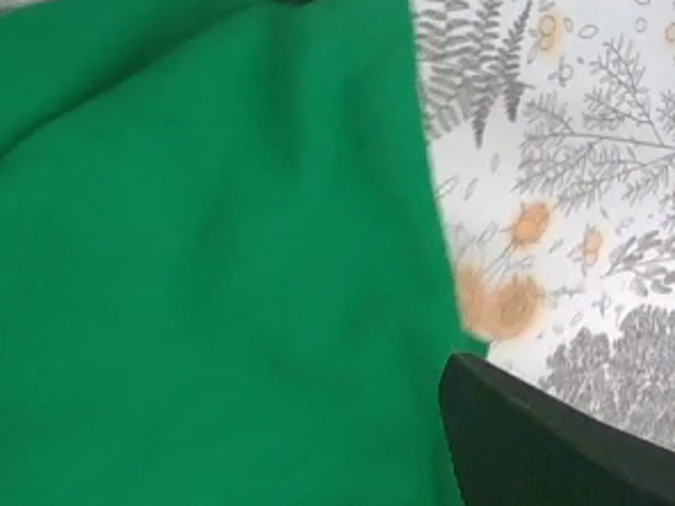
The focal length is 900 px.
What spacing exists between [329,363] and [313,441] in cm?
3.3

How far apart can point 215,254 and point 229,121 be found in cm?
4.4

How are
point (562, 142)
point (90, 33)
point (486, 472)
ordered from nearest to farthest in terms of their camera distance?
point (486, 472) → point (90, 33) → point (562, 142)

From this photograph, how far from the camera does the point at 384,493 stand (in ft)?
1.16

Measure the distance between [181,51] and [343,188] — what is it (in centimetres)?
7.0

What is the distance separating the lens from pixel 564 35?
382mm

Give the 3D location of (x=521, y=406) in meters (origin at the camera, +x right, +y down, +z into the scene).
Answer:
(0.023, 0.020, 0.122)

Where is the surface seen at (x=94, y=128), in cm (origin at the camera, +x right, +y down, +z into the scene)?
(-6.6, -3.4, 23.8)

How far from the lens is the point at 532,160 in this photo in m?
0.39

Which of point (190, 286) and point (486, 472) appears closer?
point (486, 472)

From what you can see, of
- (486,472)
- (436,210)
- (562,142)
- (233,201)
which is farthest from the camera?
(562,142)

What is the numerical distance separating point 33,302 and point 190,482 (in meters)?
0.09

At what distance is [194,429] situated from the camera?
0.30m

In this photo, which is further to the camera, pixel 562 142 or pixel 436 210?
pixel 562 142

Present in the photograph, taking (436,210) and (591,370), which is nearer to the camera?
(436,210)

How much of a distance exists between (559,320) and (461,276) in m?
0.07

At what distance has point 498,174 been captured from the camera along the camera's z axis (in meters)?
0.38

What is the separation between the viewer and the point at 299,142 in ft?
0.88

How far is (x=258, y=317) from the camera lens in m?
0.30

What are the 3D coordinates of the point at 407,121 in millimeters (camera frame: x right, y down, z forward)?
(20, -40, 284)

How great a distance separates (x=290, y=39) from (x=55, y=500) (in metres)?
0.16

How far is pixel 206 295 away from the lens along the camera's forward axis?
284 millimetres

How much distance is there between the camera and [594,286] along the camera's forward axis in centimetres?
44.4
